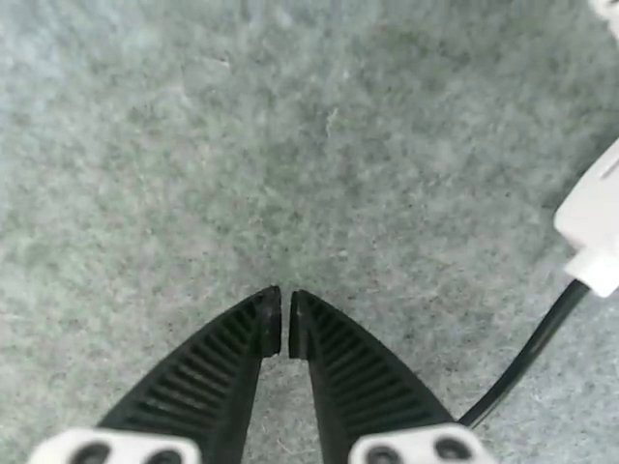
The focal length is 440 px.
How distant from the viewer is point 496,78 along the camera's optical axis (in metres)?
0.11

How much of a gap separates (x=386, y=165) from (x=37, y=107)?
8.9 cm

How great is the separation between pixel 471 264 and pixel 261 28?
85 mm

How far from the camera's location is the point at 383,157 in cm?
11.5

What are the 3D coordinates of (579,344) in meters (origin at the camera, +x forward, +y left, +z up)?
(0.137, -0.085, -0.036)

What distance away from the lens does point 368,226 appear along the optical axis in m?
0.12

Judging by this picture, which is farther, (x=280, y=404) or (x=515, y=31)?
(x=280, y=404)

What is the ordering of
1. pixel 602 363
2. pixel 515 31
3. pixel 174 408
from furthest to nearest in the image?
1. pixel 602 363
2. pixel 515 31
3. pixel 174 408

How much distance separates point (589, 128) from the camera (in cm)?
11.5

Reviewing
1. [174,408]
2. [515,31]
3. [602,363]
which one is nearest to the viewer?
[174,408]

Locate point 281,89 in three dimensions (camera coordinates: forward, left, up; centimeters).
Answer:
(10.8, 0.6, 3.4)

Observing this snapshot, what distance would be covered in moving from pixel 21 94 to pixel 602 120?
0.481 feet

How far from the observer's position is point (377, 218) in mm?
121

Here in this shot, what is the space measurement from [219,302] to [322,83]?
68 millimetres

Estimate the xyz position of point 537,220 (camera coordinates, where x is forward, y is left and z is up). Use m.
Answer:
(0.123, -0.065, 0.002)

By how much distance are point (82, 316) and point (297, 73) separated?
9.2cm

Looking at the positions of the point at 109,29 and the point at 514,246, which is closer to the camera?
the point at 109,29

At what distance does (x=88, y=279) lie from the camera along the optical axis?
0.411 ft

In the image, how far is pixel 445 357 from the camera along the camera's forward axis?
137mm

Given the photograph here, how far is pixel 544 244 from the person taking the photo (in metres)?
0.12

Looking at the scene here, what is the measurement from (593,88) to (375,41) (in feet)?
0.19

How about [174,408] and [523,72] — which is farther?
[523,72]

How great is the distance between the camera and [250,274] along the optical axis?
12.6 cm
